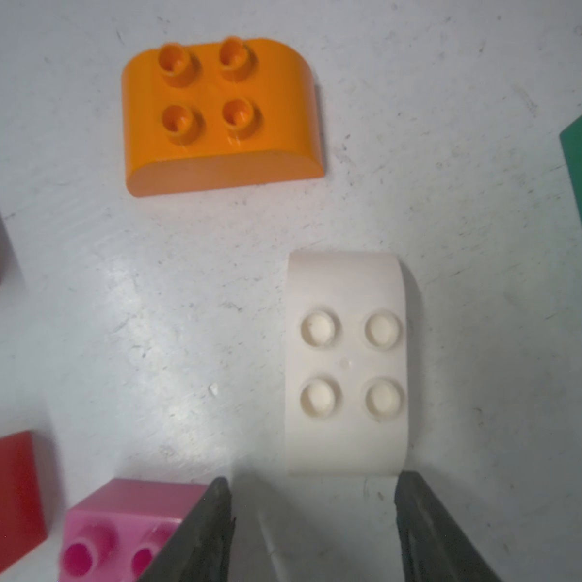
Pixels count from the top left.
<question>Which side of the pink brick @ <127, 528> do I nudge, left or right, so it ends up closer to the middle of the image? Answer in JSON.</question>
<answer>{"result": "left"}</answer>
<question>If the robot's rightward approach in the camera view was meant to end in line with the pink brick @ <127, 528>, which error did it make, stopped short or overshot? Answer in JSON.</question>
<answer>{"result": "overshot"}</answer>
<question>Suppose the image is mirrored top-to-bottom; is the white brick @ <346, 363> then positioned higher in it than the pink brick @ <127, 528>? Answer in JSON.</question>
<answer>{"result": "no"}</answer>
